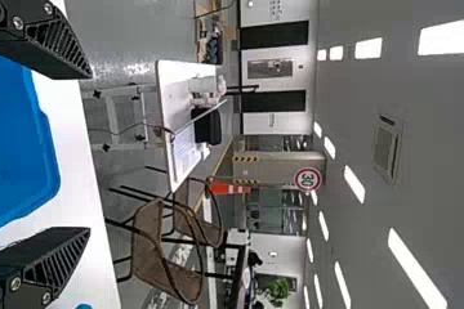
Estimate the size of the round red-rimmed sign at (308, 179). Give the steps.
Real span ~ 46.5 cm
Edge pixels: (294, 179), (321, 179)
Apparent span = 321 - 294 = 27 px
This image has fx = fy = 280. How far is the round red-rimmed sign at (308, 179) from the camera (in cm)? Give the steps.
Distance = focal length * real span / apparent span = 280 * 46.5 / 27 = 482.2 cm
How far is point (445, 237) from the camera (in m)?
2.63
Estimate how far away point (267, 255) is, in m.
9.78
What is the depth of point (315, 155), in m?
8.15
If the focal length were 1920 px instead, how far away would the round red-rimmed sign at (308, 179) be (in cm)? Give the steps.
Distance = focal length * real span / apparent span = 1920 * 46.5 / 27 = 3306.7 cm
